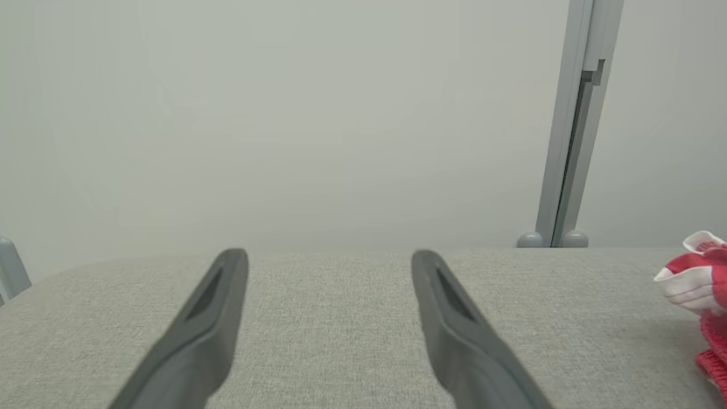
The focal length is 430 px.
lens-to-spot at pixel (26, 247) distance: 76.4 centimeters
distance between the spot at pixel (11, 63) and the spot at pixel (359, 241): 60.7 centimeters
depth to the spot at pixel (11, 63): 62.7 centimeters
